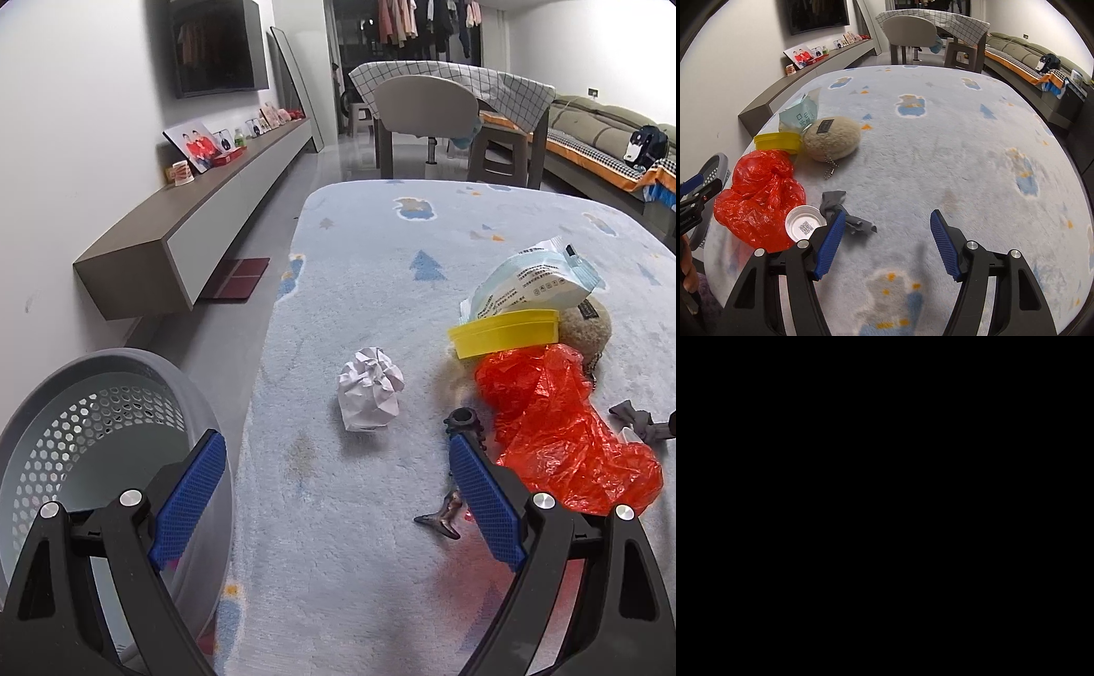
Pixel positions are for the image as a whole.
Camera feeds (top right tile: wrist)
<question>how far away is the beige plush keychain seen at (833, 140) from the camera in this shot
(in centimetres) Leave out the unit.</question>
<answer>16.4</answer>
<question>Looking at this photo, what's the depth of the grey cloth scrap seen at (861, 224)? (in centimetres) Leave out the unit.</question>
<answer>12.7</answer>
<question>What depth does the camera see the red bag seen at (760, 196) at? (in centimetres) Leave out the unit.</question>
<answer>12.2</answer>
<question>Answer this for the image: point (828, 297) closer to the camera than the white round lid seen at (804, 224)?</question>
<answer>Yes</answer>
